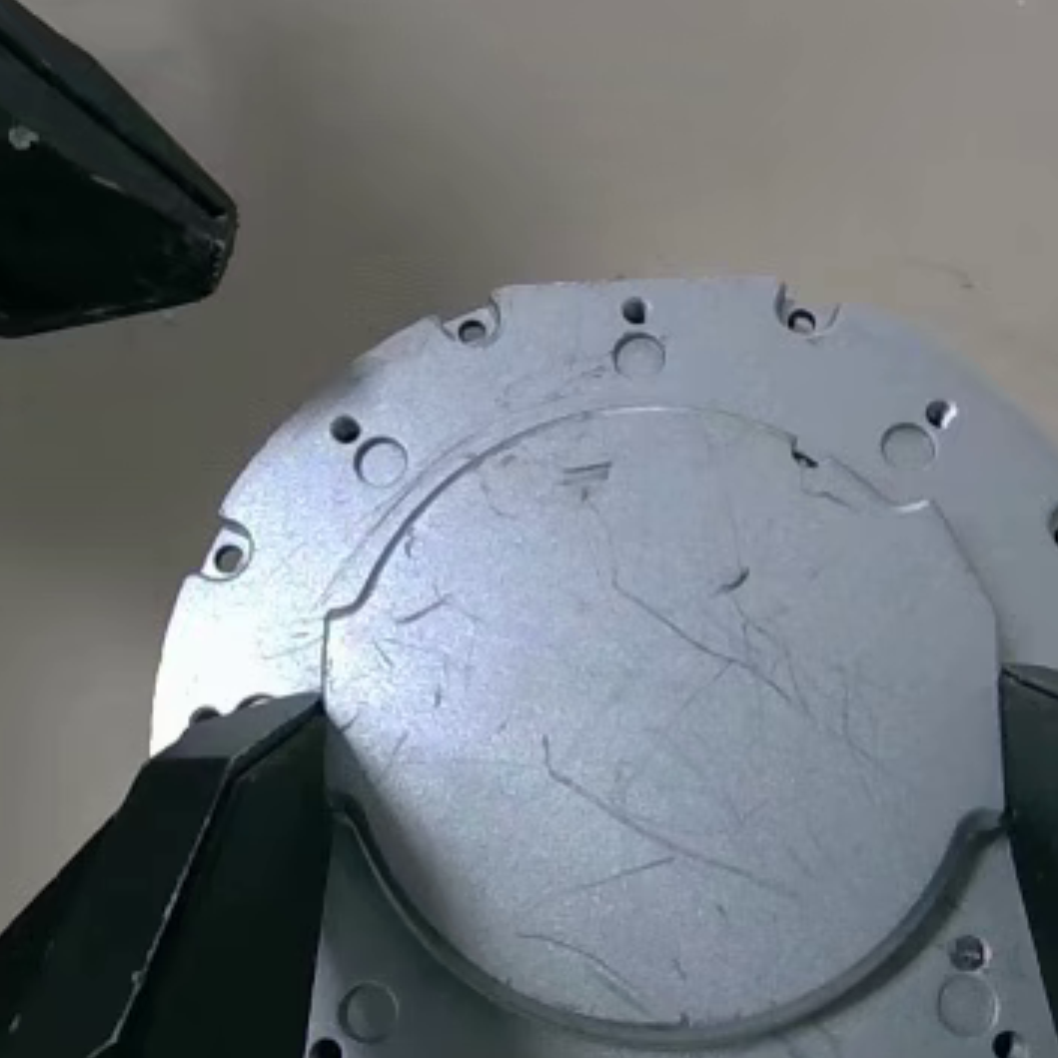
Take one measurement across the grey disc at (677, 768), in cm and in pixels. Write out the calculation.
Physical size: about 7.0 cm
Endpoints: (165, 647), (1002, 846)
Size in the image = sqrt((1002 - 165)^2 + (846 - 647)^2) = 860 px
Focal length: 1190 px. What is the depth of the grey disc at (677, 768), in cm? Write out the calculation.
Distance = focal length * physical size / size in the image = 1190 * 7.0 / 860 = 9.7 cm
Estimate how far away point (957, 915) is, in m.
0.09
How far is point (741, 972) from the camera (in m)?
0.09
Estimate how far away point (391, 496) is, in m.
0.10
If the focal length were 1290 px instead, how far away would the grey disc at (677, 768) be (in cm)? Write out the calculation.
Distance = focal length * physical size / size in the image = 1290 * 7.0 / 860 = 10.5 cm
